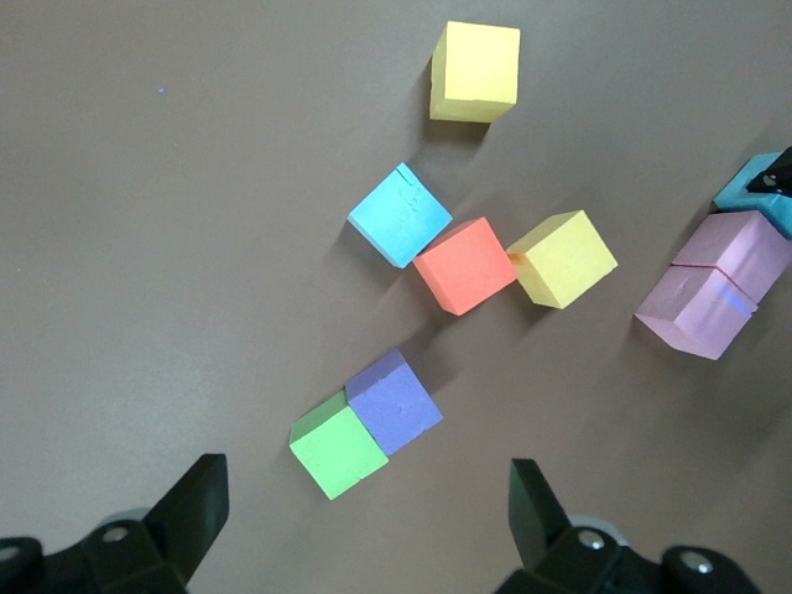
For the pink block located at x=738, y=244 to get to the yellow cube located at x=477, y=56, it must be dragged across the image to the left.
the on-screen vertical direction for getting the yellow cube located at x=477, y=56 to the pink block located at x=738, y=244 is down
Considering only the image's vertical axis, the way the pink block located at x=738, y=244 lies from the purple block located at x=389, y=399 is up.
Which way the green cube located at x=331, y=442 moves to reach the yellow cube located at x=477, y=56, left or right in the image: right.
